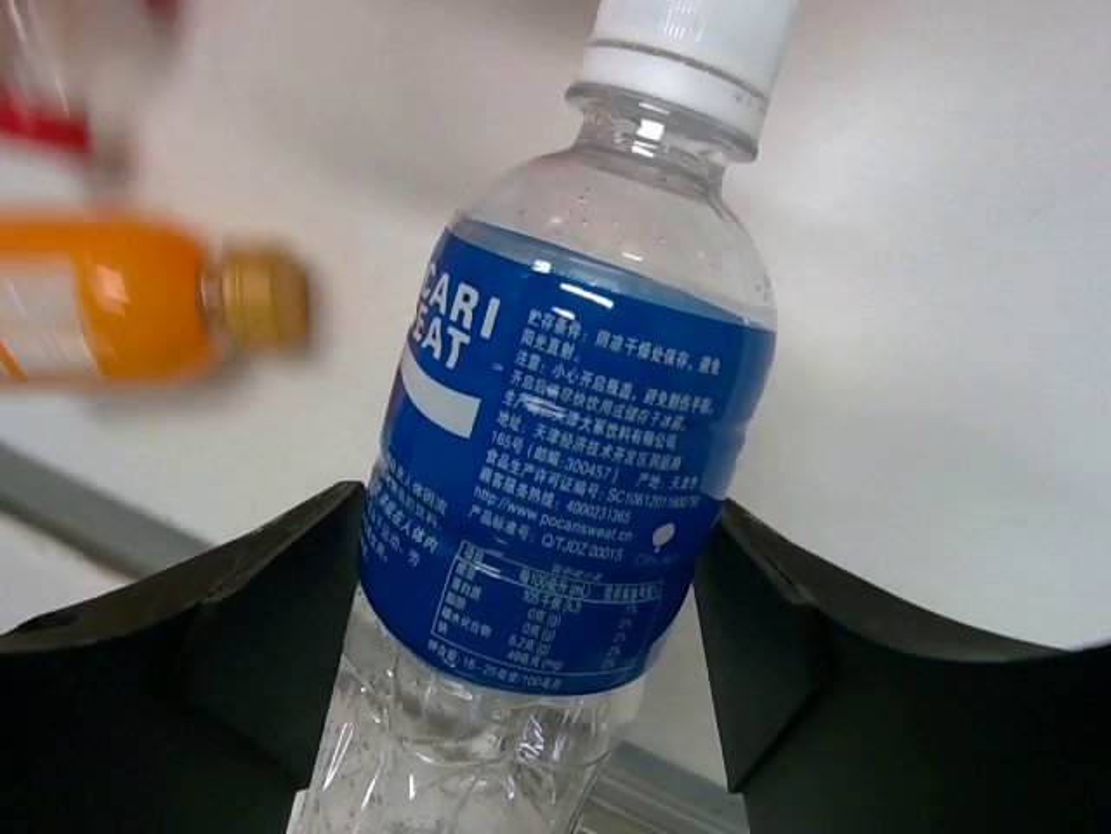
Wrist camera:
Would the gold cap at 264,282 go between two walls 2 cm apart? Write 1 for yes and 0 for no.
0
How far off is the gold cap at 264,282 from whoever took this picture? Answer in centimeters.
24.7 cm.
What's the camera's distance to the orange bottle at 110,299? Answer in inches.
9.0 in.
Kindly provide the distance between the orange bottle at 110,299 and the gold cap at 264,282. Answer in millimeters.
50 mm.
